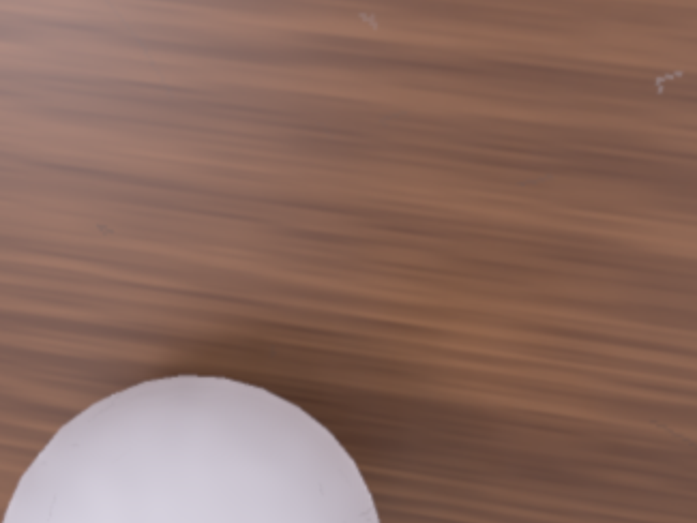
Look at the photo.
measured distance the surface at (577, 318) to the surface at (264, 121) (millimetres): 57
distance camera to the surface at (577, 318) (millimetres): 175
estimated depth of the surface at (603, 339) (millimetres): 176
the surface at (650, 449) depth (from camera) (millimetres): 181
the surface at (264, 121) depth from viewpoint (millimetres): 171
